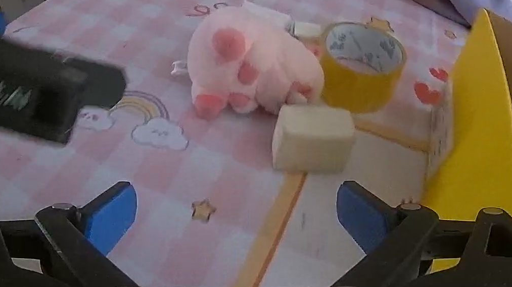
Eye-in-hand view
Reading the picture like a line of English text, which of the yellow tape roll @ 363,60 or the pink plush toy @ 245,63 would you reach first?
Answer:
the pink plush toy
After a left-right flip of the image, is the pink plush toy @ 245,63 to the right or left of the yellow tape roll @ 363,60?
Answer:
right
